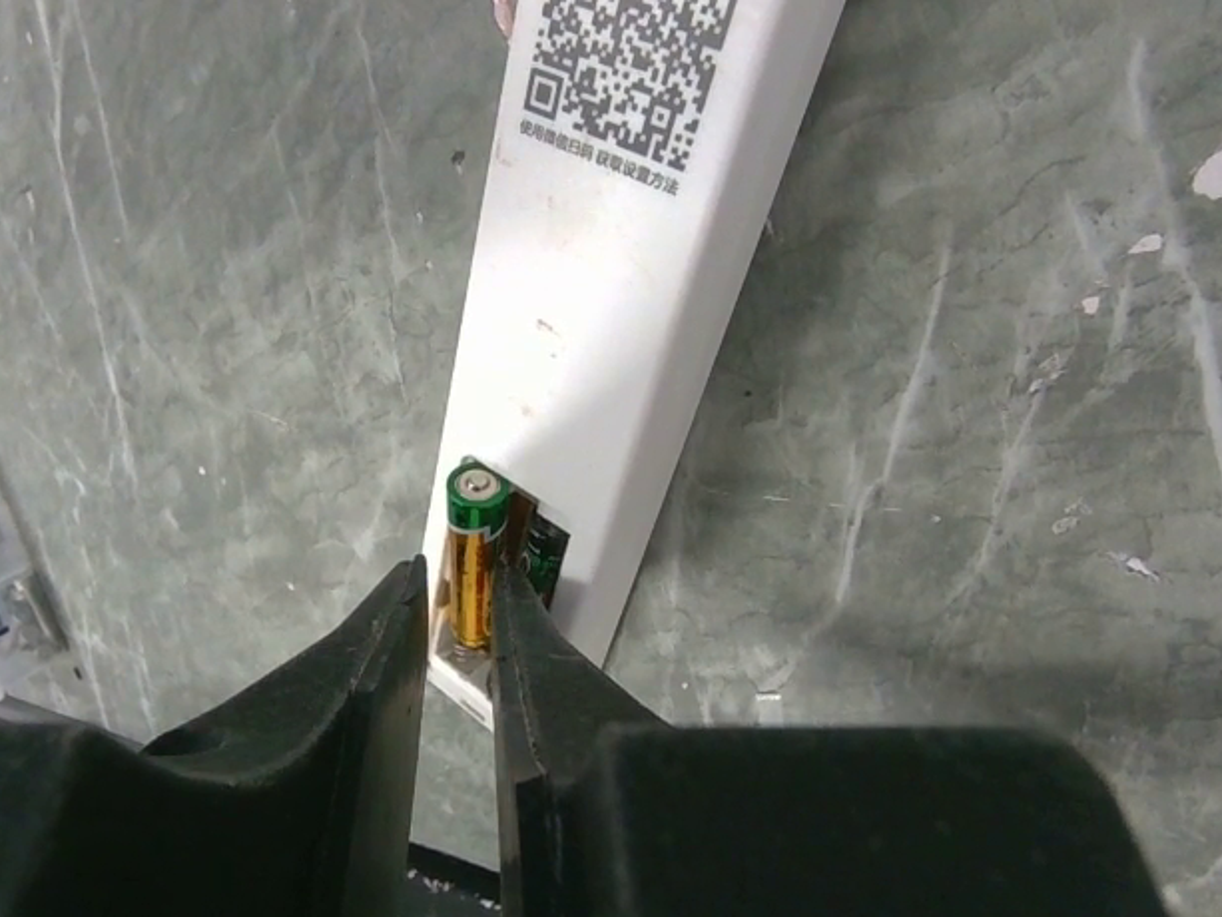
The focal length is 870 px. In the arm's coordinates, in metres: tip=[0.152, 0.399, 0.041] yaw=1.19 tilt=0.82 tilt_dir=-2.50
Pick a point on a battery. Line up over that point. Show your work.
Battery: at (479, 493)
Spot straight below the gripper: (468, 576)
Error right in the picture ≈ 0.002 m
Error up in the picture ≈ 0.017 m
Picture right, in the arm's axes = (cos(yaw), sin(yaw)) = (cos(1.19), sin(1.19)) = (0.372, 0.928)
Picture up, in the arm's axes = (-sin(yaw), cos(yaw)) = (-0.928, 0.372)
Move = error right * picture right + error up * picture up = 0.002 * (0.372, 0.928) + 0.017 * (-0.928, 0.372) = (-0.015, 0.008) m
New position = tip + move = (0.152, 0.399) + (-0.015, 0.008) = (0.137, 0.407) m
Length of the move = sqrt((-0.015)^2 + 0.008^2) = 0.017 m
Lined up already (within 0.02 m)? 0.017 < 0.02, so yes
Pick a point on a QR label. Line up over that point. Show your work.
QR label: at (626, 50)
Spot straight below the gripper: (468, 576)
Error right in the picture ≈ 0.023 m
Error up in the picture ≈ 0.082 m
Picture right, in the arm's axes = (cos(yaw), sin(yaw)) = (cos(1.19), sin(1.19)) = (0.372, 0.928)
Picture up, in the arm's axes = (-sin(yaw), cos(yaw)) = (-0.928, 0.372)
Move = error right * picture right + error up * picture up = 0.023 * (0.372, 0.928) + 0.082 * (-0.928, 0.372) = (-0.068, 0.052) m
New position = tip + move = (0.152, 0.399) + (-0.068, 0.052) = (0.084, 0.451) m
Length of the move = sqrt((-0.068)^2 + 0.052^2) = 0.086 m
Lined up already (within 0.02 m)? 0.086 >= 0.02, so no
